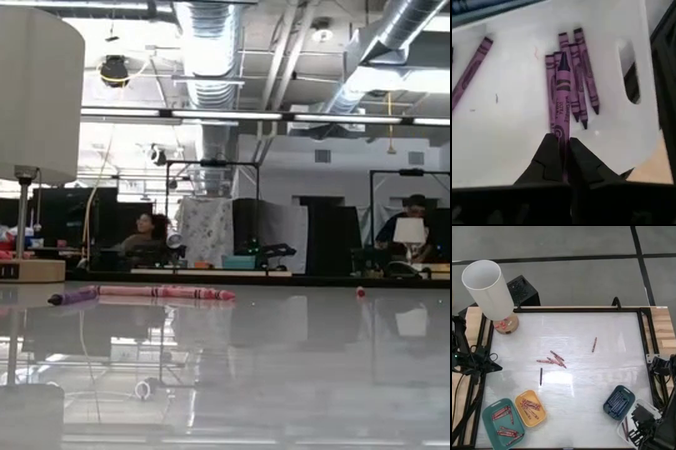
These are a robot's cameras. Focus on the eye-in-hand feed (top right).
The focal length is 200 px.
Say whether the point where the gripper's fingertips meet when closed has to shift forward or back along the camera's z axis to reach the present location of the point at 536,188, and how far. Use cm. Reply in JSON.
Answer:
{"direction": "back", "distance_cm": 7.4}

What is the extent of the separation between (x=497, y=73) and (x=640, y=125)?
0.14 meters

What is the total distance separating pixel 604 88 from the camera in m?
0.21

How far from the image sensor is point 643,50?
5.70 inches

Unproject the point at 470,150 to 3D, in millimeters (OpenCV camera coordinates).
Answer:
(-91, 37, 186)

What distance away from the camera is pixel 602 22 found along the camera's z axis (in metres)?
0.17

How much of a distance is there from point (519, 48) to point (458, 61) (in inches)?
2.15

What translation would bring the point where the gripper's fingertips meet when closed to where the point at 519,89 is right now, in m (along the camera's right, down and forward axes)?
(-0.042, -0.041, 0.080)

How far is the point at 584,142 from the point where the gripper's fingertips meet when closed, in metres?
0.12

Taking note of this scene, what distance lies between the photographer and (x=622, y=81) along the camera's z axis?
0.18 m

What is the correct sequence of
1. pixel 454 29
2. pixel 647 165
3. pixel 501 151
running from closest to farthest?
pixel 454 29 < pixel 501 151 < pixel 647 165

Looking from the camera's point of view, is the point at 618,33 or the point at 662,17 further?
the point at 662,17

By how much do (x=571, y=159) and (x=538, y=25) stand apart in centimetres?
14.3

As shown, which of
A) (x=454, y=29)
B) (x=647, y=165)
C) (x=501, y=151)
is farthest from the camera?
(x=647, y=165)

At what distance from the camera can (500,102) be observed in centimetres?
18.6

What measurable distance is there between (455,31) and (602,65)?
0.13 m

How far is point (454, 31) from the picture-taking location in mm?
151

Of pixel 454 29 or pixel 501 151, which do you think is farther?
pixel 501 151

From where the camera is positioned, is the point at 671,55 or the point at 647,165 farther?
the point at 647,165

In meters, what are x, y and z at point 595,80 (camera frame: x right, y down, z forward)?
(0.032, -0.033, 0.212)

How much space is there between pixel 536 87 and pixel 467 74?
0.06 metres

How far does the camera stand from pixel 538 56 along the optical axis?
0.19m

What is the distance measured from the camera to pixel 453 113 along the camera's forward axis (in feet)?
0.56

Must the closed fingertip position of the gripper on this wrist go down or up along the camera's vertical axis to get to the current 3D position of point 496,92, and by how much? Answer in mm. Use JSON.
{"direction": "up", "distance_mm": 37}

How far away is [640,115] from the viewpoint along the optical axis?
6.96 inches

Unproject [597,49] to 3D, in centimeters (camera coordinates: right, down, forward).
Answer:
(3.0, -5.8, 19.3)

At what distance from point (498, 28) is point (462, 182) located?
0.15 m
